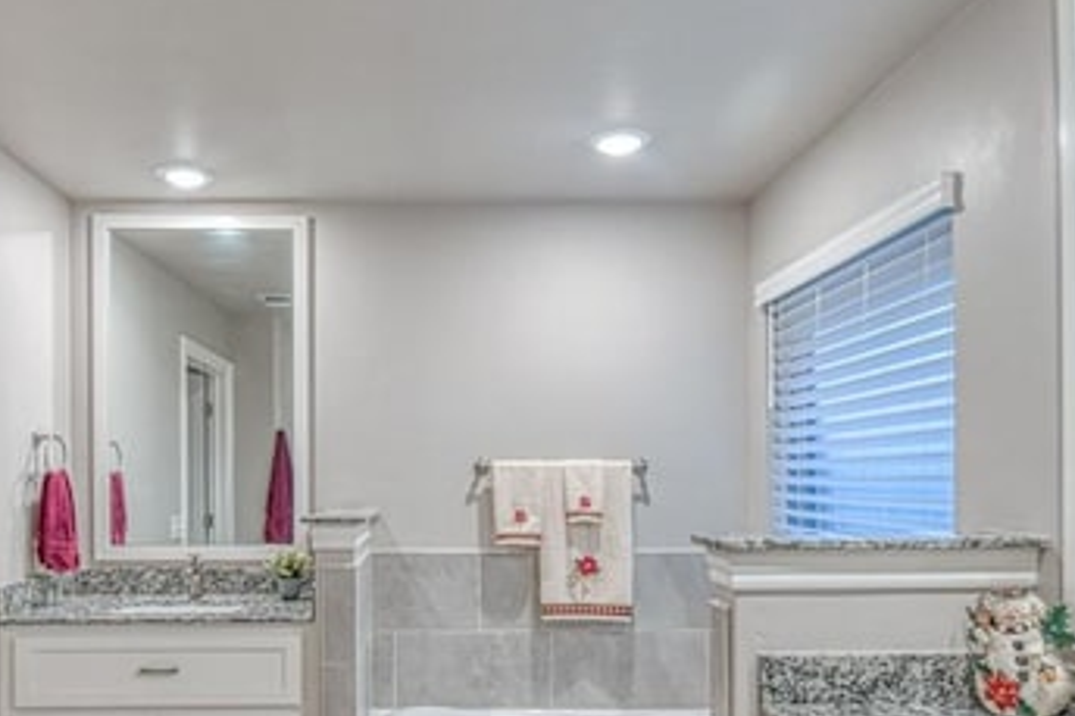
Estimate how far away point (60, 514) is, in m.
3.10
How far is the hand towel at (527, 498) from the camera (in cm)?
327.9
